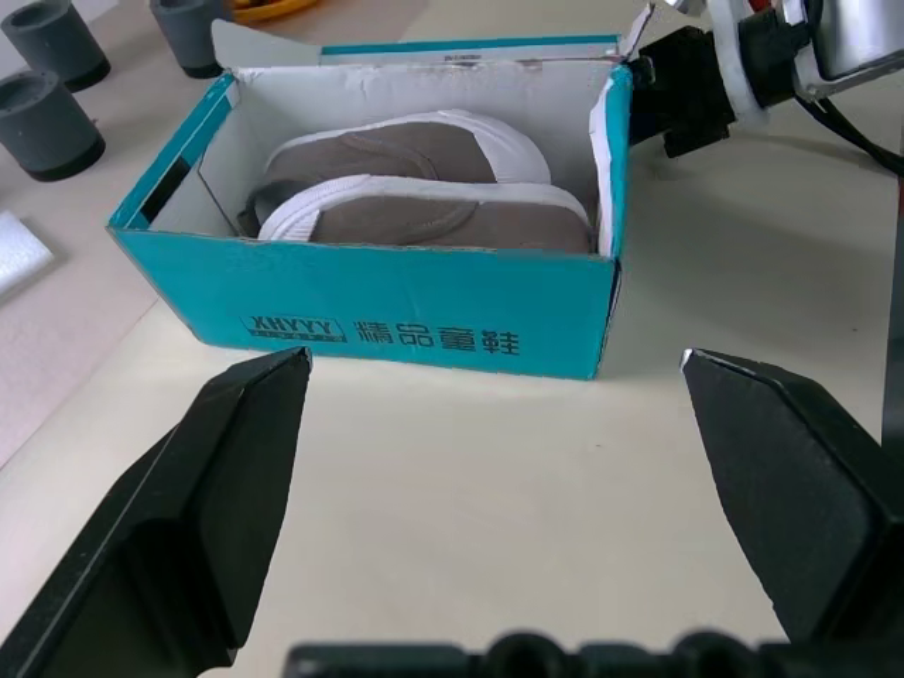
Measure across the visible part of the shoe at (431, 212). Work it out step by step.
Physical span ≈ 14.6 cm
Opposite edges: (280, 207), (587, 218)
Span in pixels = √((587 - 280)² + (218 - 207)²) = 307 px
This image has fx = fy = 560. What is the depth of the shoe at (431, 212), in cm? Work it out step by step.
Depth = focal length × physical span / span in pixels = 560 × 14.6 / 307 = 26.6 cm
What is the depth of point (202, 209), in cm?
29.0
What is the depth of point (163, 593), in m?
0.061
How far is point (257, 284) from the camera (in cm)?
25.3
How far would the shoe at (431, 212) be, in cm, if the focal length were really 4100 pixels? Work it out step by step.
Depth = focal length × physical span / span in pixels = 4100 × 14.6 / 307 = 195.0 cm
